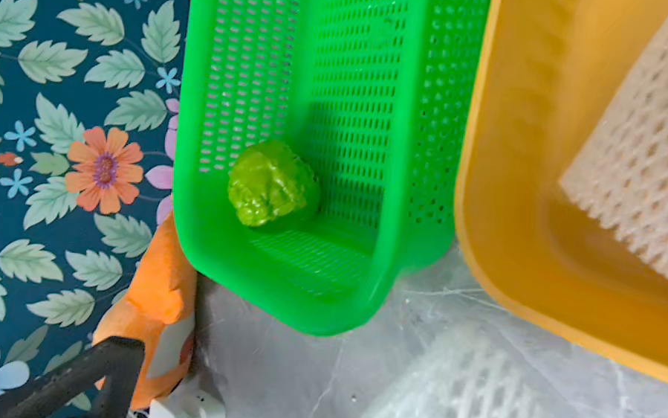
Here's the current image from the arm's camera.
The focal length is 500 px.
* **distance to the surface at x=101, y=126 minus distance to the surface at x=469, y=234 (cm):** 43.6
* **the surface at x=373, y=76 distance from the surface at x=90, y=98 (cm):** 43.3
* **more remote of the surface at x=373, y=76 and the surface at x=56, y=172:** surface at x=56, y=172
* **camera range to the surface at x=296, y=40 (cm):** 46.0
